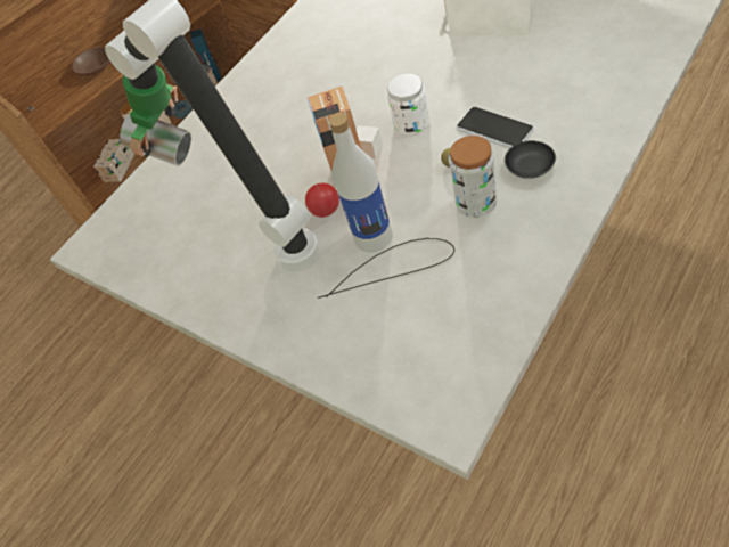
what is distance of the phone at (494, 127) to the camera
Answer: Around 1.47 metres.
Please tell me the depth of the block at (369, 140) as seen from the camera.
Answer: Around 1.46 metres.
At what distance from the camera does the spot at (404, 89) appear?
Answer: Around 1.44 metres.
